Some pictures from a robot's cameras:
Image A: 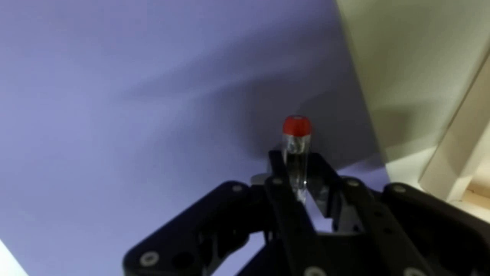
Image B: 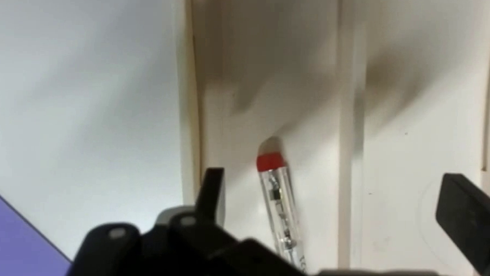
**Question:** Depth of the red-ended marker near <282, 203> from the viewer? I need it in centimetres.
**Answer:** 23.1cm

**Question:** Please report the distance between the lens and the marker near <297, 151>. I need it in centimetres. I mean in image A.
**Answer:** 14.9cm

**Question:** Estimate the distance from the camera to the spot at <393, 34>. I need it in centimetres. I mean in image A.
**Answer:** 15.4cm

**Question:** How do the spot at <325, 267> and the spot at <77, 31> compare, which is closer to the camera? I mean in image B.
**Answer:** The spot at <77, 31>

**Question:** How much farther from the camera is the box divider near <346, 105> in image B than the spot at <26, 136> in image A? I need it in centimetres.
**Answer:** 4.8cm

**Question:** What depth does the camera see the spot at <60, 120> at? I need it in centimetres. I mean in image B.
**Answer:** 21.3cm

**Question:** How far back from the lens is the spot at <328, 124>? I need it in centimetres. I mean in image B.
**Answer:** 22.7cm

